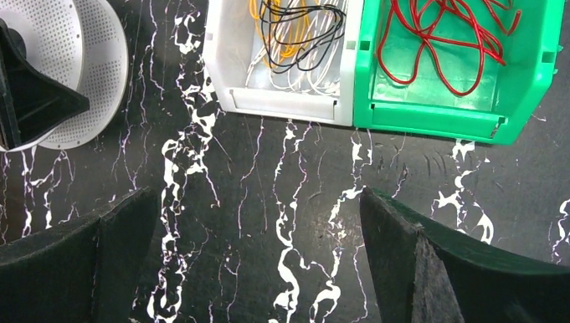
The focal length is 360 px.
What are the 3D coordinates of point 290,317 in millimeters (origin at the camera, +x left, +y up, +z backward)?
(-6, -155, -365)

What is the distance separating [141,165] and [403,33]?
30.0 centimetres

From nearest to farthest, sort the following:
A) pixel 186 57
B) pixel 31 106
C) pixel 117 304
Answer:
pixel 117 304
pixel 31 106
pixel 186 57

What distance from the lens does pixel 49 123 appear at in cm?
30.3

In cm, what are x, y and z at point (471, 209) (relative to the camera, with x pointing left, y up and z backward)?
(-16.0, -4.1, -31.5)

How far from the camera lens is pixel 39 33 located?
0.343m

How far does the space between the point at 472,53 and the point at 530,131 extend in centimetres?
8.0

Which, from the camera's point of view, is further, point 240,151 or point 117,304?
point 240,151

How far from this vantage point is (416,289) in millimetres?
93

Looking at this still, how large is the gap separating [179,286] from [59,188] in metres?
0.194

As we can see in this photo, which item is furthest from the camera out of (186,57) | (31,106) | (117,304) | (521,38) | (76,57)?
(186,57)

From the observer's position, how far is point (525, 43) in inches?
9.74

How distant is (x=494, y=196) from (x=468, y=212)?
0.082 feet

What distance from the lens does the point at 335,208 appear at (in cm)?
34.6

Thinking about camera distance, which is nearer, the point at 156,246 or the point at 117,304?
the point at 117,304

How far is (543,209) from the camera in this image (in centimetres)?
30.1

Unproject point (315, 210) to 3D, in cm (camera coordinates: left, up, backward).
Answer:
(-2.9, -4.7, -35.1)

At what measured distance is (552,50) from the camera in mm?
224

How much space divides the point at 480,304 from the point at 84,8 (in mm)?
472

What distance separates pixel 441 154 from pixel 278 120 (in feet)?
0.495

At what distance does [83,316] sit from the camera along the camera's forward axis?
9.0cm

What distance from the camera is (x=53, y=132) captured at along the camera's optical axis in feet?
1.384
